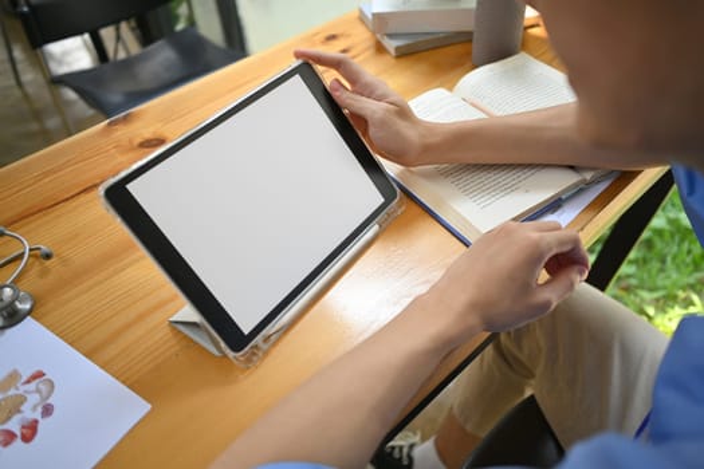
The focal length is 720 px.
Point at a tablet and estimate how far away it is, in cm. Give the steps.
Position in the image: (256, 204)
Edge pixels: (168, 274), (353, 129)
Size in pixels = √((353 − 168)² + (274 − 129)²) = 235 px
True size ≈ 22.2 cm
Depth = focal length × true size ÷ size in pixels = 720 × 22.2 ÷ 235 = 68.0 cm
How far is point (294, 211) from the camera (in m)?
0.703
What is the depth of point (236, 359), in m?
0.658
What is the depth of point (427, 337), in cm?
62.9
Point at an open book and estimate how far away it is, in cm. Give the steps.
Position in the image: (491, 184)
Edge pixels: (456, 235), (531, 58)
Size in pixels = √((531 − 456)² + (235 − 58)²) = 192 px
True size ≈ 21.1 cm
Depth = focal length × true size ÷ size in pixels = 720 × 21.1 ÷ 192 = 79.1 cm
